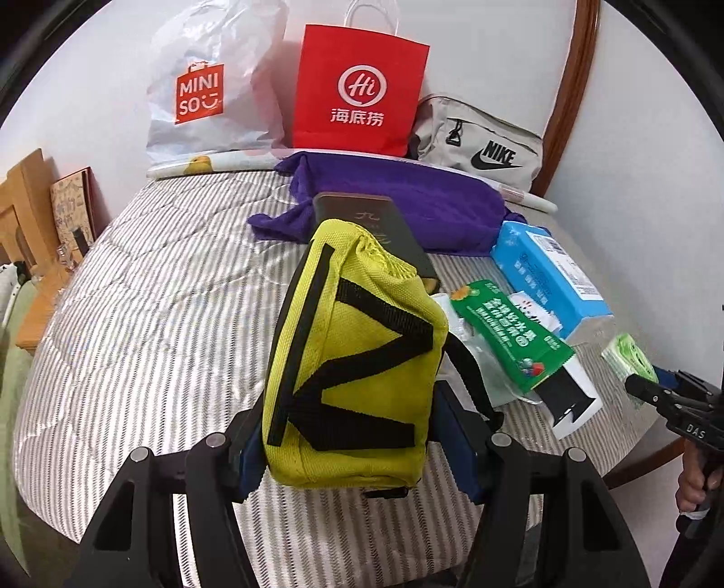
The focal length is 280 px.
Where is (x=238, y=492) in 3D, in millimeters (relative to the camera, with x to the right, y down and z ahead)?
(-33, 49, 60)

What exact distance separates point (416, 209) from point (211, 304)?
0.976ft

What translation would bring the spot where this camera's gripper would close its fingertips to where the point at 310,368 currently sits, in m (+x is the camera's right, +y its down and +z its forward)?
(-0.014, -0.018, -0.046)

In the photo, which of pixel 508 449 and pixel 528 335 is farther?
pixel 528 335

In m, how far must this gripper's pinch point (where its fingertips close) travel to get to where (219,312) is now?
0.14

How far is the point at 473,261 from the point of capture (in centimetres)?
32.1

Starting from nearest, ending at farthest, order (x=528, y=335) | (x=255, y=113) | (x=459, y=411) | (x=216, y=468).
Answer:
(x=216, y=468)
(x=459, y=411)
(x=528, y=335)
(x=255, y=113)

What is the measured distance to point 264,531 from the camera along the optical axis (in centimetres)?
11.3

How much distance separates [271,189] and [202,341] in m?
0.27

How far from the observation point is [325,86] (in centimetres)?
36.3

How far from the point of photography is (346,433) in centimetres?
8.6

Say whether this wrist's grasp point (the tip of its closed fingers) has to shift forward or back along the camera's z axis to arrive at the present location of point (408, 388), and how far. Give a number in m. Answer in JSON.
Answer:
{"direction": "back", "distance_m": 0.035}

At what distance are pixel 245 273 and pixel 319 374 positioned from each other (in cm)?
18.9

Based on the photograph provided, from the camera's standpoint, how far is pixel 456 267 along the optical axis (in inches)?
11.92

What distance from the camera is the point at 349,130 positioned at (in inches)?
17.27

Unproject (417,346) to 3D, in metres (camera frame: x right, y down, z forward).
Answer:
(0.021, 0.012, 0.097)

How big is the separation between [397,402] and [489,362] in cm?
14.2

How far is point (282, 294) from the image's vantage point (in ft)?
0.76

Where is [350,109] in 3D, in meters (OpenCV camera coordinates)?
(-0.013, -0.371, 0.405)

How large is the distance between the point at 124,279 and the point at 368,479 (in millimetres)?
291

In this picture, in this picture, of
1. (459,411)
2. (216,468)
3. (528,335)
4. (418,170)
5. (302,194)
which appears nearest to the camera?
(216,468)

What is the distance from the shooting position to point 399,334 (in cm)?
9.5

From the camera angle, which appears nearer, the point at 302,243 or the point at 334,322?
the point at 334,322

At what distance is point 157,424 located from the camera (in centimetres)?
13.7

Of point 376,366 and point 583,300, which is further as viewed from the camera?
point 583,300

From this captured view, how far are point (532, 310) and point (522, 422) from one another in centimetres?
10.2

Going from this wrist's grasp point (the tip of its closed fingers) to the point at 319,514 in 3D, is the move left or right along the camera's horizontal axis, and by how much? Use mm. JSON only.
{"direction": "left", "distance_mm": 21}
